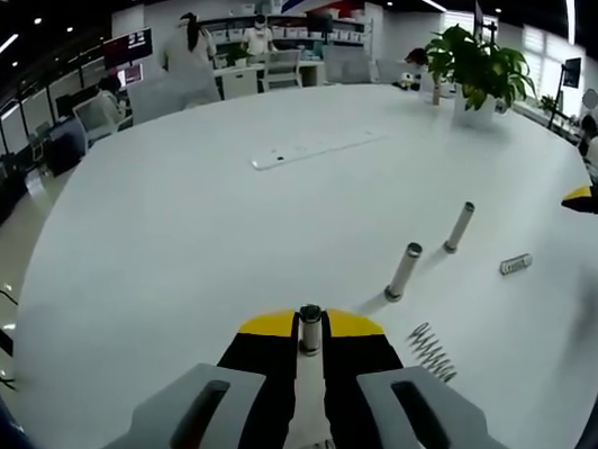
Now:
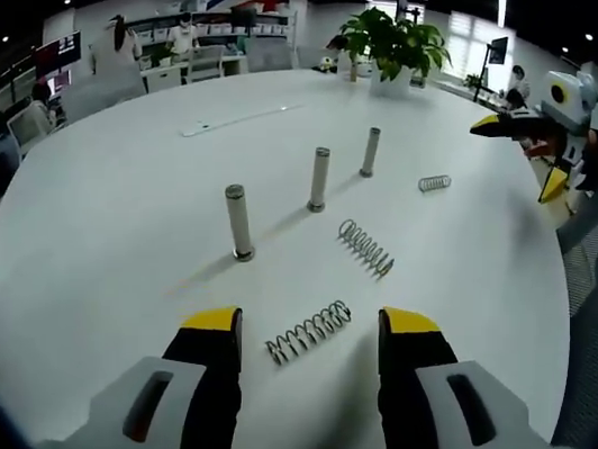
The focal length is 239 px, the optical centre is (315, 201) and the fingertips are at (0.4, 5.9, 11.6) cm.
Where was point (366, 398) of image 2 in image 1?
out of view
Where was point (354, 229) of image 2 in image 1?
[428, 333]
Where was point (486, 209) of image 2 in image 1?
[554, 294]
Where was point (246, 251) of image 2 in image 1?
[312, 346]
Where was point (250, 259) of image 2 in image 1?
[315, 354]
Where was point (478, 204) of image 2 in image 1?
[548, 287]
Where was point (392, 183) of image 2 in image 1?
[474, 263]
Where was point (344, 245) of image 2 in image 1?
[414, 346]
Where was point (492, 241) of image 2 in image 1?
[553, 339]
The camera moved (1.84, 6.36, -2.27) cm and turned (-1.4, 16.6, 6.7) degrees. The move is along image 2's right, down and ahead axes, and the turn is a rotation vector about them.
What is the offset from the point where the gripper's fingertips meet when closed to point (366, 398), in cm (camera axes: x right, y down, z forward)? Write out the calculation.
Match in image 1: out of view, so can't triangulate
Estimated depth ≈ 9.3 cm
Right of the camera ≈ 2.7 cm
Down from the camera ≈ 10.5 cm
From the fingertips = (right, down, depth) − fingertips = (2.7, 10.5, 9.3) − (0.4, 5.9, 11.6) = (2.3, 4.6, -2.3) cm
Is that point where the fingertips would close? no
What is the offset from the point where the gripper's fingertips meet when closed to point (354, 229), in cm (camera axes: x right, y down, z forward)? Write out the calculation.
Match in image 1: (428, 333)
Lens distortion: too large to triangulate
Estimated depth ≈ 19.8 cm
Right of the camera = (x − centre x) × depth ÷ focal length = (354 − 315) × 19.8 ÷ 239 = 3.2 cm
Down from the camera = (y − centre y) × depth ÷ focal length = (229 − 201) × 19.8 ÷ 239 = 2.3 cm
From the fingertips = (right, down, depth) − fingertips = (3.2, 2.3, 19.8) − (0.4, 5.9, 11.6) = (2.8, -3.6, 8.2) cm
Is that point where the fingertips would close? no
